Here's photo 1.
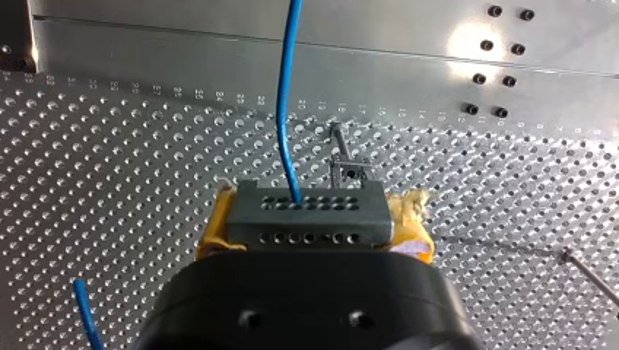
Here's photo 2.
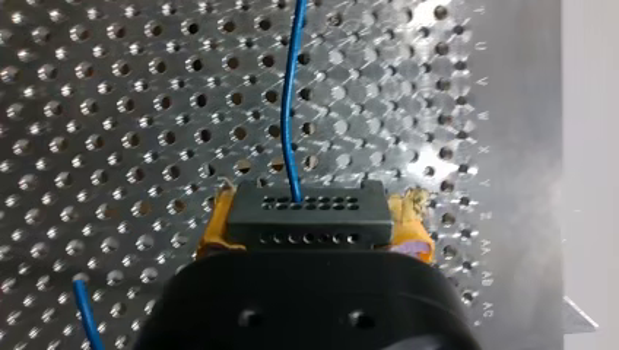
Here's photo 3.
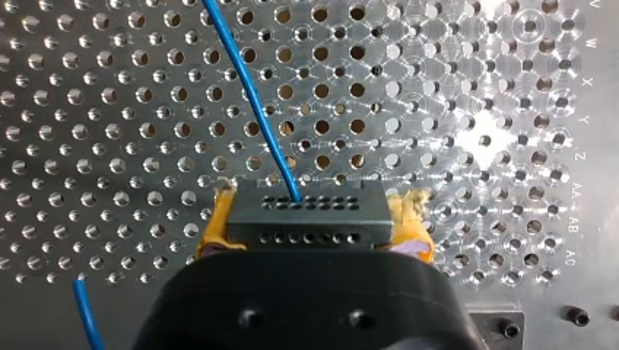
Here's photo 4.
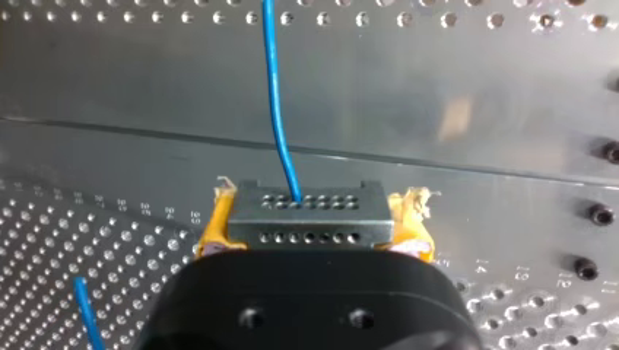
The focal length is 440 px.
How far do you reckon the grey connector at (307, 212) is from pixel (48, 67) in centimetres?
26.8cm

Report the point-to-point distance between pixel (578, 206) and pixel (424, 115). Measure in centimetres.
8.4cm

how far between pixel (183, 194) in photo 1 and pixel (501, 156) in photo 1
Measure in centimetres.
35.3cm

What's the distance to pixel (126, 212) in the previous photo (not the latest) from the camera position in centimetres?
26.6cm

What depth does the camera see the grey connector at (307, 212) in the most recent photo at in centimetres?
11.3cm

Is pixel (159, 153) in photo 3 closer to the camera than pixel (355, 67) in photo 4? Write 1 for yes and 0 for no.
0

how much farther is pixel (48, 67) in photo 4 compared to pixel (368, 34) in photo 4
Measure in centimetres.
7.9cm

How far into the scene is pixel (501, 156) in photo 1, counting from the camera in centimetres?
47.7cm

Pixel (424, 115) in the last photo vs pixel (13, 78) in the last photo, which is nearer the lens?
pixel (424, 115) in the last photo

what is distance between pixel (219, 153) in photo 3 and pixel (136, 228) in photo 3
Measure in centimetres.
7.0cm

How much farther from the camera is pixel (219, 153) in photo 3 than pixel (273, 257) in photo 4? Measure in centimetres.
17.1cm

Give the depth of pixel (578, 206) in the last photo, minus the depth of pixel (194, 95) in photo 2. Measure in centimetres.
-5.9cm

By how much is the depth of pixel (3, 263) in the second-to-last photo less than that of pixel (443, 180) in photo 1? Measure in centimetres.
21.0cm

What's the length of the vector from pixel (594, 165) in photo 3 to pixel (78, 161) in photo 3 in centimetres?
30.5cm

